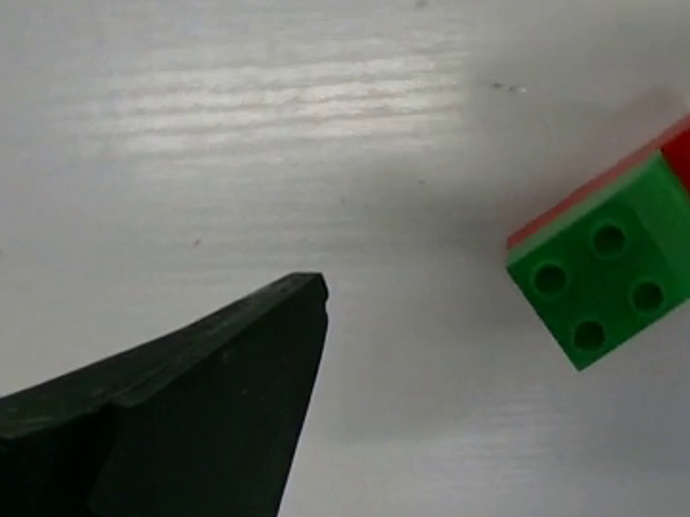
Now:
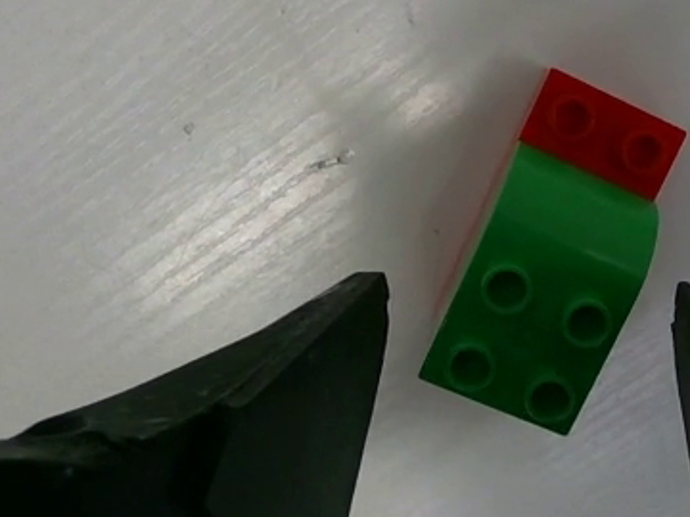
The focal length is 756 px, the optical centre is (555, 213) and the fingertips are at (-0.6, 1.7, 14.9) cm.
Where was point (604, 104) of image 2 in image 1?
out of view
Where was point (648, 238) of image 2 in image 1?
out of view
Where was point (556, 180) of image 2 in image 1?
[672, 190]
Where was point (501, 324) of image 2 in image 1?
[589, 263]
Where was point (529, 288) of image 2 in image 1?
[625, 247]
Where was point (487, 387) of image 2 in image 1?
[551, 302]
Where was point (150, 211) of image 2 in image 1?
[355, 44]
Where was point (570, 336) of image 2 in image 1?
[631, 299]
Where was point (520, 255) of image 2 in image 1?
[628, 223]
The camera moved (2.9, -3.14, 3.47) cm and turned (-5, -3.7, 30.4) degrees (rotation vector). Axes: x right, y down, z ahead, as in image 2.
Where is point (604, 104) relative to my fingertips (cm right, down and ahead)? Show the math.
In image 1: out of view, so can't triangulate
Estimated depth: about 15.3 cm
Right of the camera = (x - centre x) * depth / focal length = (604 - 555) * 15.3 / 756 = 1.0 cm
Down from the camera = (y - centre y) * depth / focal length = (104 - 213) * 15.3 / 756 = -2.2 cm
From the fingertips = (right, down, depth) - fingertips = (1.0, -2.2, 15.3) - (-0.6, 1.7, 14.9) = (1.6, -3.9, 0.4) cm
Is that point where the fingertips would close? no
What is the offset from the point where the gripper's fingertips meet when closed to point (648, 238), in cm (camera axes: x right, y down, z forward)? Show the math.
In image 1: out of view, so can't triangulate
Estimated depth: about 14.5 cm
Right of the camera = (x - centre x) * depth / focal length = (648 - 555) * 14.5 / 756 = 1.8 cm
Down from the camera = (y - centre y) * depth / focal length = (238 - 213) * 14.5 / 756 = 0.5 cm
From the fingertips = (right, down, depth) - fingertips = (1.8, 0.5, 14.5) - (-0.6, 1.7, 14.9) = (2.4, -1.2, -0.4) cm
Is that point where the fingertips would close? maybe
